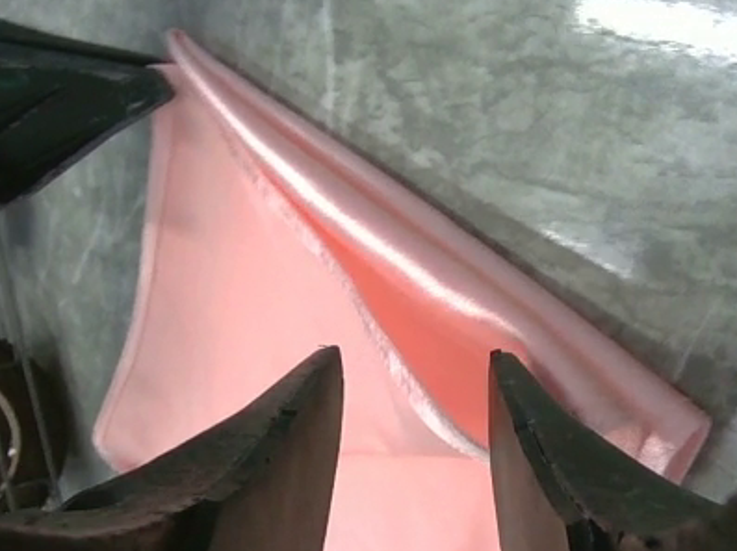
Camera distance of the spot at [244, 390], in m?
Somewhere near 0.314 m.
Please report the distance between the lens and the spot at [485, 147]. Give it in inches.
The depth is 7.2 in.
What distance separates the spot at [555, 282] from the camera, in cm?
I'd estimate 17.2 cm.
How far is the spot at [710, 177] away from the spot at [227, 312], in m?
0.217 m or so.
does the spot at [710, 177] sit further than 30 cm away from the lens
no
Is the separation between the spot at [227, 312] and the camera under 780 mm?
yes
